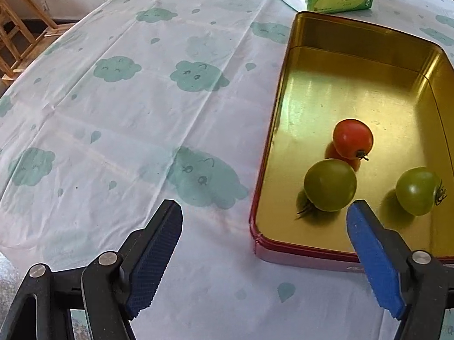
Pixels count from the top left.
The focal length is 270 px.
**Question:** the red tomato at (352,134) how wide
**Answer:** 3.2 cm.

